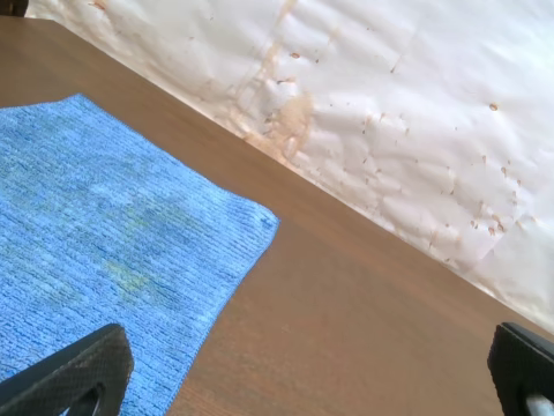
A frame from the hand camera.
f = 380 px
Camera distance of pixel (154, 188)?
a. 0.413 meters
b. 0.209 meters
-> a
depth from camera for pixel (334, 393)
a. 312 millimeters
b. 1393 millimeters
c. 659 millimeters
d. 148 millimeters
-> a
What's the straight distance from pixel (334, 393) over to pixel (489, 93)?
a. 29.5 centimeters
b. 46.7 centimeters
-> b
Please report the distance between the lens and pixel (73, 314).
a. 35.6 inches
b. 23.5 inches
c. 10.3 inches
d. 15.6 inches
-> c
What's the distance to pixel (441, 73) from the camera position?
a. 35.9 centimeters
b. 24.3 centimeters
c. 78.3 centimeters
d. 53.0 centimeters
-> d
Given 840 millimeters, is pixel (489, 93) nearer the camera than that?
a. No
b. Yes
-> b
